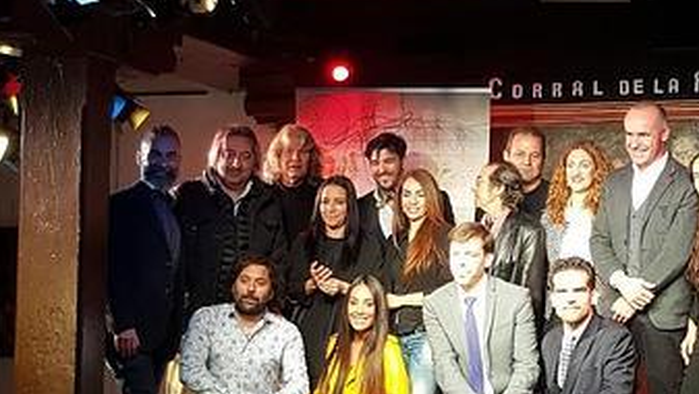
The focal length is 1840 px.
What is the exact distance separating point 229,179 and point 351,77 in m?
1.90

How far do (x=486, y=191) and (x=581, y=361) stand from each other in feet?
4.44

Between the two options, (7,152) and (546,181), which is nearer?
(546,181)

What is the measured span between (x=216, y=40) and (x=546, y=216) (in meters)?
2.39

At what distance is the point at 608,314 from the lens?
9904 millimetres

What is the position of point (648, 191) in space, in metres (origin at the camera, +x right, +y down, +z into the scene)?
(1.58, -0.03, 9.66)

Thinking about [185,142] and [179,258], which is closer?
[179,258]

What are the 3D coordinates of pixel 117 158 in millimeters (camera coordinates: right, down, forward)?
(-1684, -277, 13474)

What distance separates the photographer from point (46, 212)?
9708mm

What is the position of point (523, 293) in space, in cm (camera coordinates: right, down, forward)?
(91, 50, 952)

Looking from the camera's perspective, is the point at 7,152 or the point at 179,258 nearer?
the point at 179,258

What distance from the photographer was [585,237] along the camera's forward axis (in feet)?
33.5

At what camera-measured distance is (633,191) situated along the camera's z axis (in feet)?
31.9

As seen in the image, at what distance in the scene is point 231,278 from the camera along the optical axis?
33.6 ft

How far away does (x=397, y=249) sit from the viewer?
10202 millimetres

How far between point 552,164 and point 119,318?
2.91 meters

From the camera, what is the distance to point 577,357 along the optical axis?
9.13 metres

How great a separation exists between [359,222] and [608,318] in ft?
5.10

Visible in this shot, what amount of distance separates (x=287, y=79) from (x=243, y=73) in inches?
12.0

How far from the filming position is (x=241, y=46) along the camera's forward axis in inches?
462

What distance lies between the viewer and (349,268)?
1024 centimetres
